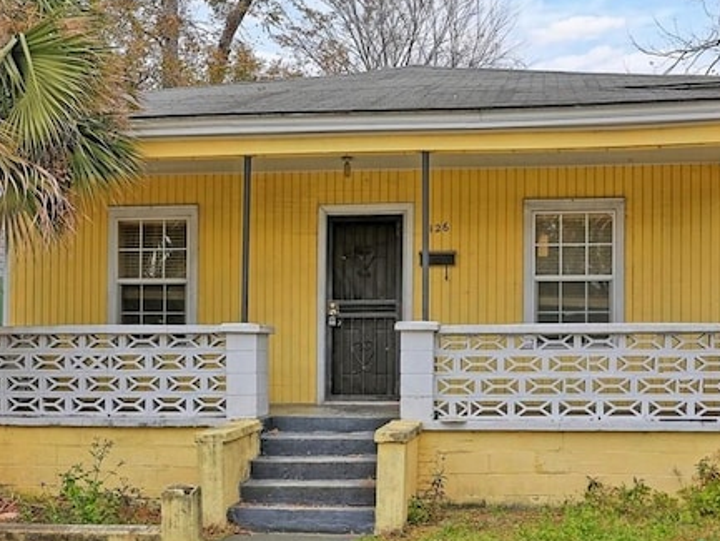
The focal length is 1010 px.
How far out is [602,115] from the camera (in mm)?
8778

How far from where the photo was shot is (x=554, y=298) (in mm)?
10643

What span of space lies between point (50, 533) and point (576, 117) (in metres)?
5.45

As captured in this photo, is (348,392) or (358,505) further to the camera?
(348,392)

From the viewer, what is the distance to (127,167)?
922cm

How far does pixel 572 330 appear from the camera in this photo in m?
8.82

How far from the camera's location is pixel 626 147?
8982 millimetres

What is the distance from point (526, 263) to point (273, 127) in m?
3.13

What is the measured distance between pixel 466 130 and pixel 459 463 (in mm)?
2918

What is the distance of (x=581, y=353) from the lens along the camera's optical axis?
8806 mm

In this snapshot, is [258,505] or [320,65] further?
[320,65]

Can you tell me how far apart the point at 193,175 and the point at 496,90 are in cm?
338

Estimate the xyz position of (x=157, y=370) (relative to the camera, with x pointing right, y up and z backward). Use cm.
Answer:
(-185, -91, -919)

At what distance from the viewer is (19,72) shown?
26.0 ft

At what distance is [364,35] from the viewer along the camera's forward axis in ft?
99.7

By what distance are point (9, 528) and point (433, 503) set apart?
11.3 ft

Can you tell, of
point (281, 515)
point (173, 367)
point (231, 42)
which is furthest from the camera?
point (231, 42)

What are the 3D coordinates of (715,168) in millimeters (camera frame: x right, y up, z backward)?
(3587, 1023, -10386)

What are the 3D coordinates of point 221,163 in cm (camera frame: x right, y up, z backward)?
(-148, 114, -1082)

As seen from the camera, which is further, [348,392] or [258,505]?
[348,392]

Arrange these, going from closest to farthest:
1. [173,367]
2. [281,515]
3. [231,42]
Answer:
1. [281,515]
2. [173,367]
3. [231,42]

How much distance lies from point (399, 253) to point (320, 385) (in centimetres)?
165

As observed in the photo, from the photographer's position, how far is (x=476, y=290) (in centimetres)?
1070
